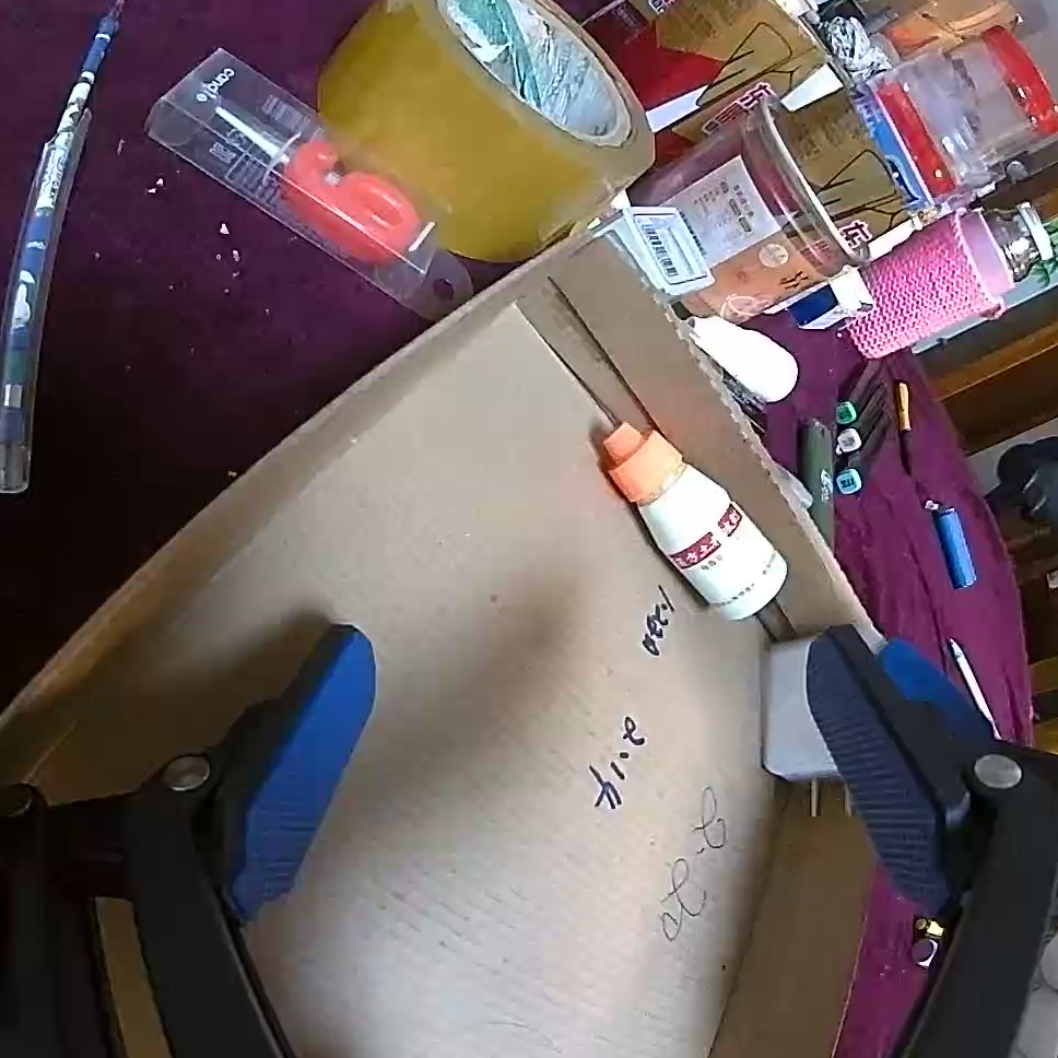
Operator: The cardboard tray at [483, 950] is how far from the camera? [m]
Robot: ~0.115 metres.
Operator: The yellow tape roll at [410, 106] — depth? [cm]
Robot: ~16.4 centimetres.
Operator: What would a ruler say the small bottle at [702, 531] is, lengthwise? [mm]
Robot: ~73 millimetres.
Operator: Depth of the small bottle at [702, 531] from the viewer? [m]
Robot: ~0.200 metres.
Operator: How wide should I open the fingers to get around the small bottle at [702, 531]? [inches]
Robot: ~1.0 inches.
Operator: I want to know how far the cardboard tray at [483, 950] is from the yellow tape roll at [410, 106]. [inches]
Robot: ~8.3 inches.
